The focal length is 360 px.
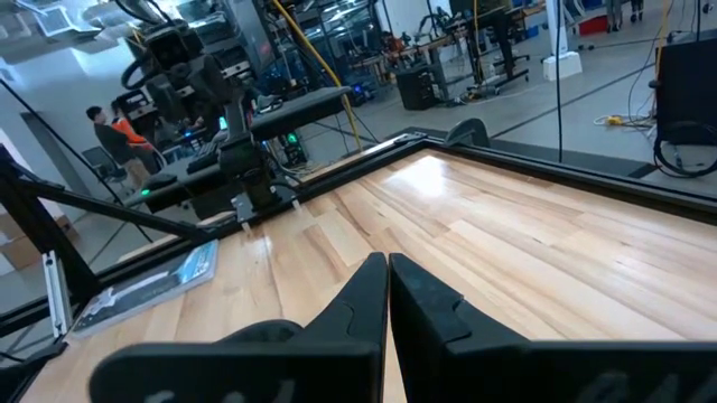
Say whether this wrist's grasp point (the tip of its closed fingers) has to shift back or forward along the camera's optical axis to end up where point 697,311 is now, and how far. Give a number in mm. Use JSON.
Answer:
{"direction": "forward", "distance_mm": 144}

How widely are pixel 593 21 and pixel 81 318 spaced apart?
6.751 m

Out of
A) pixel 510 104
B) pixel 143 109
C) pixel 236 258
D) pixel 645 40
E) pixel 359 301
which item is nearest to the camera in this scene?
pixel 359 301

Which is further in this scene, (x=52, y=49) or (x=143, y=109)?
(x=52, y=49)

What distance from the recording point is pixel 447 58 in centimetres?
521.1

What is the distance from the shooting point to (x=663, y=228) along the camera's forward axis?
0.337m

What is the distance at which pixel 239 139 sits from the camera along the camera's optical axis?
2.258 ft

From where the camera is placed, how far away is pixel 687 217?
33.8cm

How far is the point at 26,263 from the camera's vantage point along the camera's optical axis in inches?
186.50

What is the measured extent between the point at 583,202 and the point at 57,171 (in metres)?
6.702

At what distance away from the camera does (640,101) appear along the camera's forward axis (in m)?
2.912

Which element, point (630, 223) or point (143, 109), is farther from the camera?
point (143, 109)

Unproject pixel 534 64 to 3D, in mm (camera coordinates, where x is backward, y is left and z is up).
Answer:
(-5160, -2556, 2008)

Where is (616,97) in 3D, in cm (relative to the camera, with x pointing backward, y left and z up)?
(-317.4, -229.7, 94.2)

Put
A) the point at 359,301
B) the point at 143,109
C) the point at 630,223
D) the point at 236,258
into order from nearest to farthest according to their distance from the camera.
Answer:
the point at 359,301 → the point at 630,223 → the point at 143,109 → the point at 236,258

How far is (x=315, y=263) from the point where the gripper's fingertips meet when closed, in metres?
0.404

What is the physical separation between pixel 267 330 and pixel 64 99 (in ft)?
19.880

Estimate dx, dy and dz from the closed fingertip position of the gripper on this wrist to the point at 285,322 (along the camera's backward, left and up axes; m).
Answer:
(-0.253, 0.081, -0.100)

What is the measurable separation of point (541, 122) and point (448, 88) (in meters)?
2.174

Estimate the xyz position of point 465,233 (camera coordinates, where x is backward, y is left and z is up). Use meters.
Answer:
(-0.443, -0.133, -0.035)

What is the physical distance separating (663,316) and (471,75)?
531.7 cm

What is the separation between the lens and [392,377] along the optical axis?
289 mm

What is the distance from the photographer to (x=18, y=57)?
4.552 metres

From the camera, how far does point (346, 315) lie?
0.219 ft

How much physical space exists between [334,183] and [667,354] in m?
0.739

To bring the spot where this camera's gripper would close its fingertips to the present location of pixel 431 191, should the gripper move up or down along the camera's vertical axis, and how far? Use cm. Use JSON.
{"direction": "up", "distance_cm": 3.9}

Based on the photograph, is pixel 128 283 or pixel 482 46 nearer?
pixel 128 283
